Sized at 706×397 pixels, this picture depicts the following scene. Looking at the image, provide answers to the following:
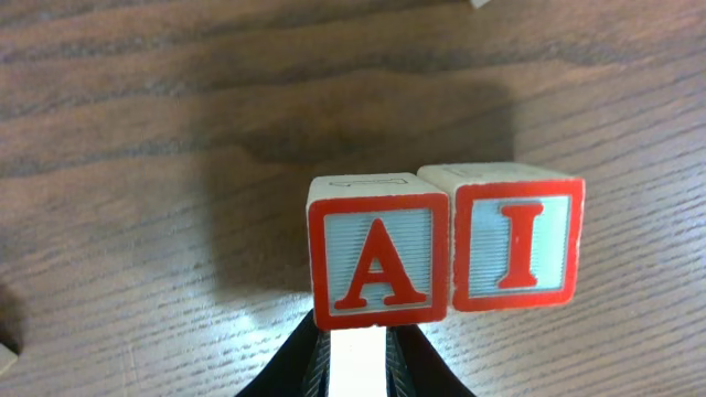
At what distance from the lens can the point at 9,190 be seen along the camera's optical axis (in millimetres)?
93

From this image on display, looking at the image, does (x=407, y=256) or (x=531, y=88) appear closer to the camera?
(x=407, y=256)

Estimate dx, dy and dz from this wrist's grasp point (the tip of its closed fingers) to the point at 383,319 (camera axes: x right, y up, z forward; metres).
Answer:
(0.007, 0.009, -0.020)

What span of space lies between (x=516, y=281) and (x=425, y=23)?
0.228 feet

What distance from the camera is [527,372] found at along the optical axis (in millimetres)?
122

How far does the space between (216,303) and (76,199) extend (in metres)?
0.047

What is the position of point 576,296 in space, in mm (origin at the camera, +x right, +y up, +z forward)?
(73, -32, 118)

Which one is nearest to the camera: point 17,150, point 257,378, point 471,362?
point 257,378

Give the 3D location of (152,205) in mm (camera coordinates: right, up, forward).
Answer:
(-56, -2, 98)

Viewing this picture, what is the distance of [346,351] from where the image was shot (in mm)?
113

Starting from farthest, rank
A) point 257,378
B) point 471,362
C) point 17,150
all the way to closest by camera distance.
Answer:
1. point 471,362
2. point 17,150
3. point 257,378

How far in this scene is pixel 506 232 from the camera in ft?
0.250

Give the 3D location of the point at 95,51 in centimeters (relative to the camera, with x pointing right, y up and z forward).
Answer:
(-6.5, 3.7, 8.9)

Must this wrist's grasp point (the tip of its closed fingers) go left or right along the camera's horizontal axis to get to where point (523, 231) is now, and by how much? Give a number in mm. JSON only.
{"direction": "right", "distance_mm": 37}

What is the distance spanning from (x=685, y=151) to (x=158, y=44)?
0.514ft

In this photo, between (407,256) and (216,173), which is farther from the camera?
(216,173)

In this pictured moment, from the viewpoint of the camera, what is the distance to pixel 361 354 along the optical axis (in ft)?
0.373

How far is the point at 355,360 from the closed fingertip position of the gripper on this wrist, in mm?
26

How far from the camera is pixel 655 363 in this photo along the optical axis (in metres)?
0.127

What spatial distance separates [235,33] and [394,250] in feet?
0.223

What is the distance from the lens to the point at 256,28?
3.60 inches

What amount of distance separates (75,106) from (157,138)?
2.1cm

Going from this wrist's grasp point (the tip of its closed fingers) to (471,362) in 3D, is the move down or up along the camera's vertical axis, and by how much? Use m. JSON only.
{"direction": "down", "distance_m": 0.021}

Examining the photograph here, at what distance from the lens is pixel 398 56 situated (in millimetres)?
96

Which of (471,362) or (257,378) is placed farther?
(471,362)

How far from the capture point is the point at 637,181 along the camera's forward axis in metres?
0.111

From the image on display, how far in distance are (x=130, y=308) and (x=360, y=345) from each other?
0.069 meters
